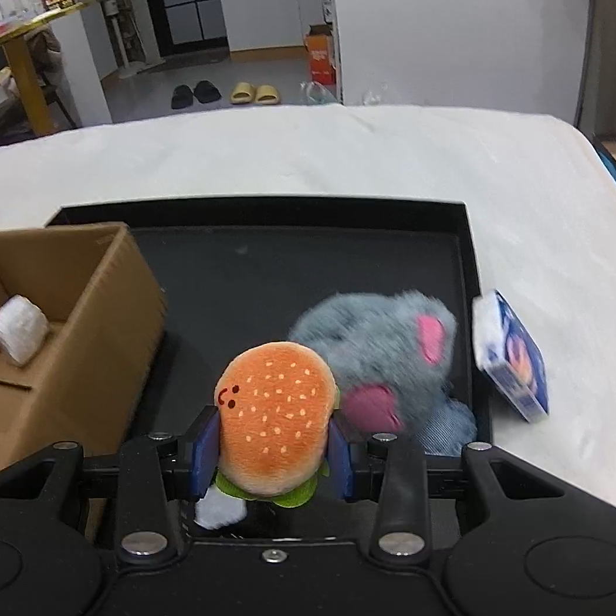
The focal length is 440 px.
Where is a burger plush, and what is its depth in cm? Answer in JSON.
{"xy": [277, 395], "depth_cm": 13.1}
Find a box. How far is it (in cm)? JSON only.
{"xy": [42, 262], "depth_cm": 28.1}
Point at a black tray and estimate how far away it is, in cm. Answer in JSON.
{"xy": [237, 267], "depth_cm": 35.7}
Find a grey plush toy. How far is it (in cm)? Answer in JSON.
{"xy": [387, 349], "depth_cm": 19.8}
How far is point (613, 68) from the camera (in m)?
0.441
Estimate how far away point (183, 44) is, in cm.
279.8
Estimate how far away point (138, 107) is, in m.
2.070
